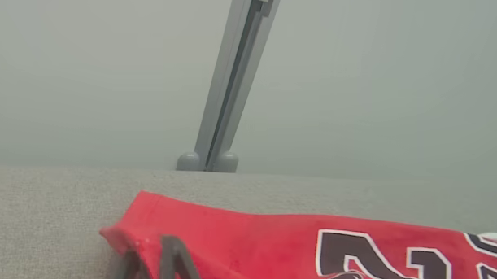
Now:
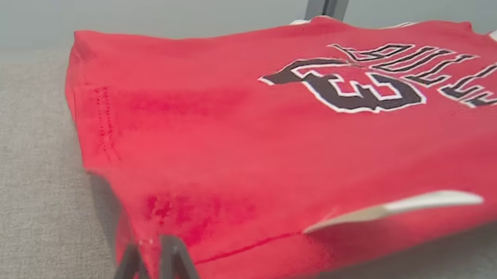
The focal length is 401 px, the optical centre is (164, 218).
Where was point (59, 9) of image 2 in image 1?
out of view
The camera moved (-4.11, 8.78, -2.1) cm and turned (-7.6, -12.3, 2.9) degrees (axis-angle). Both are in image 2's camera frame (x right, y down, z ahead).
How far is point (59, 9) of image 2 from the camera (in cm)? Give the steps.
In image 1: out of view, so can't triangulate
Estimated depth ≈ 59.9 cm
